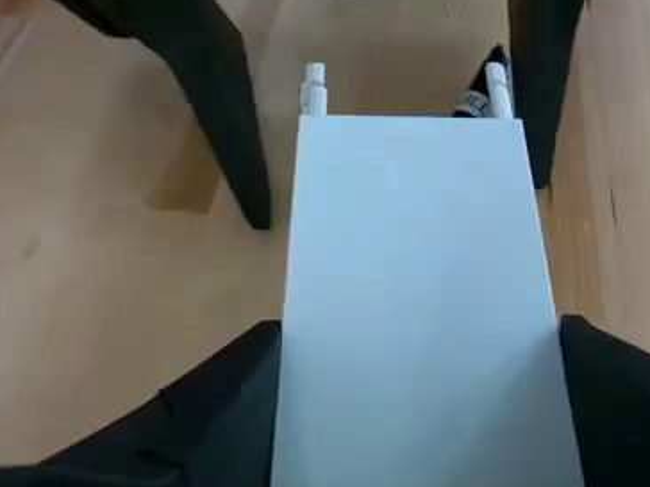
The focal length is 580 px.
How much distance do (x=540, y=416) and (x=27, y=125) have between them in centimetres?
18.3

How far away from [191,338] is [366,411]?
81mm

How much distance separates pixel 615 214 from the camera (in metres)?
0.16

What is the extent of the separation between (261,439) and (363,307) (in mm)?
26

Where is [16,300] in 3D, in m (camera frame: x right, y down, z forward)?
(-0.085, 0.016, 0.169)

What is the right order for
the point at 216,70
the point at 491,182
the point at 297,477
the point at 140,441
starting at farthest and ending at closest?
the point at 216,70
the point at 491,182
the point at 297,477
the point at 140,441

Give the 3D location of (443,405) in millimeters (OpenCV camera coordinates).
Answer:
(18, 25, 88)

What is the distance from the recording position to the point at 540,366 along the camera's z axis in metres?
0.09

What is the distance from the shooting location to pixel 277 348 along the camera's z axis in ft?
0.31

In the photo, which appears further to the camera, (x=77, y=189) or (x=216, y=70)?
(x=77, y=189)

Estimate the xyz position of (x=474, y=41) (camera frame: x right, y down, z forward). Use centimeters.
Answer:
(5.1, -6.8, 19.4)

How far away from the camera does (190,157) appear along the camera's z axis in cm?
18.5

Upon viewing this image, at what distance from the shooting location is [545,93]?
144mm

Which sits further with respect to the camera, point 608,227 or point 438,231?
point 608,227

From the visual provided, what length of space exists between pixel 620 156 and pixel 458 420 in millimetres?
118

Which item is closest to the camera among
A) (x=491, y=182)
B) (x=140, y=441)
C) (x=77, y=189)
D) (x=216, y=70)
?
(x=140, y=441)

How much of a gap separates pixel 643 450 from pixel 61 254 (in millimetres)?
158

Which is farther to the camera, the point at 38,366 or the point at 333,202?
the point at 38,366

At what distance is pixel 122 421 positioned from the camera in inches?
2.71

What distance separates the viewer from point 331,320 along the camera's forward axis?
3.79 inches

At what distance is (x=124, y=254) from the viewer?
0.17m

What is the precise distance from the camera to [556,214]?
6.33 inches
